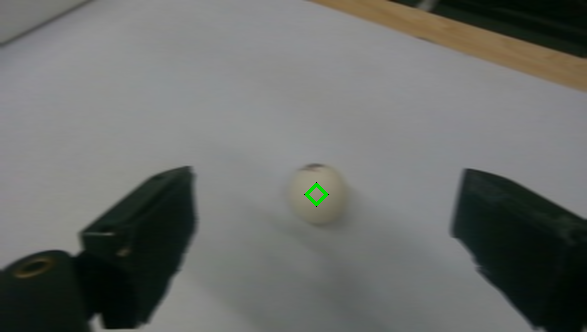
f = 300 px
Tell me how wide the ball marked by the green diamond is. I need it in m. 0.039 m
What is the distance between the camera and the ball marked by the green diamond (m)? 0.188 m
